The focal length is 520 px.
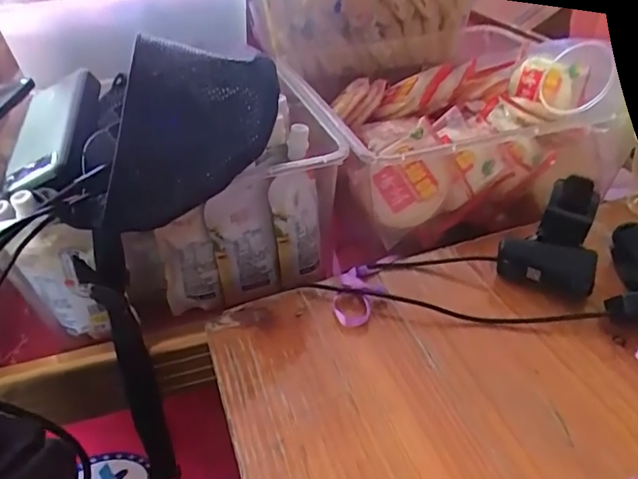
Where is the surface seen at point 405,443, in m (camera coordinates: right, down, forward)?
(0.052, 0.123, 0.315)

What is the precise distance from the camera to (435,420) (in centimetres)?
32.4

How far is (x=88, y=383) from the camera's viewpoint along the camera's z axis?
435 mm

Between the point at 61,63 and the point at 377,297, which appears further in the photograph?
the point at 61,63

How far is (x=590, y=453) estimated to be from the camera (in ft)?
0.981

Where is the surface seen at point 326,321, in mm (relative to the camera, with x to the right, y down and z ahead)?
(5, 63, 400)

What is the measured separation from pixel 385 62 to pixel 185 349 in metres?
0.506

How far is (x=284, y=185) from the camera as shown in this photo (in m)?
0.423

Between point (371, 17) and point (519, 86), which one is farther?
point (371, 17)

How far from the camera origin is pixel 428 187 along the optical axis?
1.580 feet

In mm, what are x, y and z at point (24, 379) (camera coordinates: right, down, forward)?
(-235, 112, 416)

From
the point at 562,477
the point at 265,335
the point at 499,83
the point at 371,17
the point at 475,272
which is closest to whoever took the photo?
the point at 562,477

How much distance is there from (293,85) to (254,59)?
131 millimetres

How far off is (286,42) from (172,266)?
37.3 centimetres

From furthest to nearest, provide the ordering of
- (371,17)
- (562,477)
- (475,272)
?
(371,17)
(475,272)
(562,477)

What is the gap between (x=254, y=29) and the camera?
2.978ft

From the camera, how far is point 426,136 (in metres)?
0.508

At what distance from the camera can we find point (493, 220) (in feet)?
1.650

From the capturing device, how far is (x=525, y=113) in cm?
52.5

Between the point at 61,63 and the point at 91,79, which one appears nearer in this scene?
the point at 91,79

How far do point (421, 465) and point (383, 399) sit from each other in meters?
0.049

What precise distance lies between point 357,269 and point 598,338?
0.183 meters

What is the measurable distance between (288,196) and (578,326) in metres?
0.245
